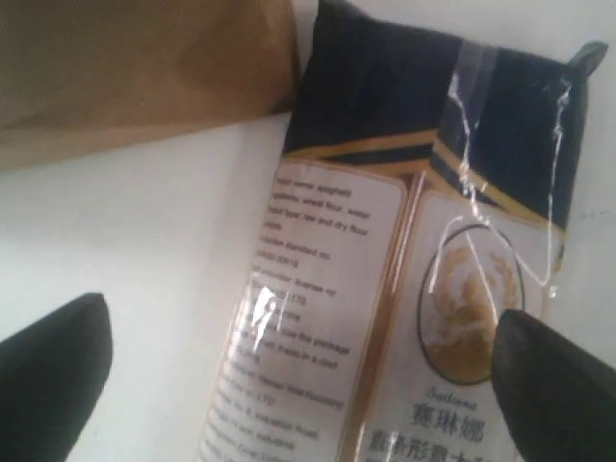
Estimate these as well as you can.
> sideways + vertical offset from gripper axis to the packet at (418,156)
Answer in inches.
1.2 inches to the right, 1.6 inches up.
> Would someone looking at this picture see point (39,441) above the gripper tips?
No.
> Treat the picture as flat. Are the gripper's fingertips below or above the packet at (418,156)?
Below.
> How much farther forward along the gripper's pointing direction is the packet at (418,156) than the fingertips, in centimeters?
2.5 centimeters.
